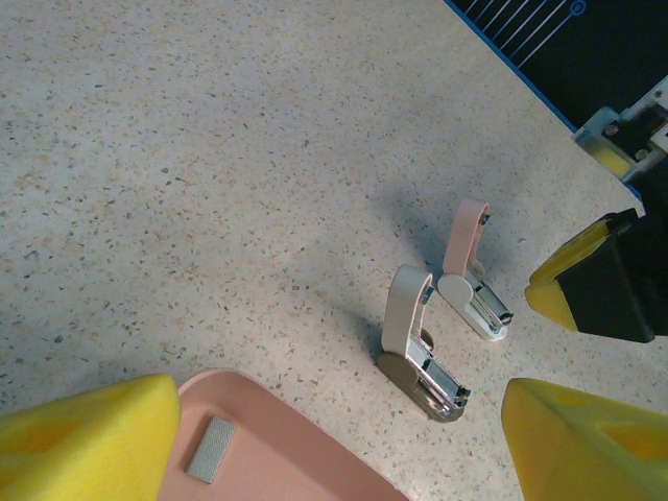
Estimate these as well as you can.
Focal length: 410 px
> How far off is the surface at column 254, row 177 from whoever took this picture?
approx. 27.1 cm
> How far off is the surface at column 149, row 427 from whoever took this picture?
approx. 8.1 cm
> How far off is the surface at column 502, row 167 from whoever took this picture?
approx. 42.3 cm
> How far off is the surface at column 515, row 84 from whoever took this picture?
approx. 53.8 cm
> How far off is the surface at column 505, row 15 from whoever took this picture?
approx. 56.6 cm
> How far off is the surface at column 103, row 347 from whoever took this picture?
approx. 18.7 cm
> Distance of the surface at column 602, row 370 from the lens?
approx. 34.4 cm
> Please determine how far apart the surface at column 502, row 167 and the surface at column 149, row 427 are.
approx. 42.1 cm
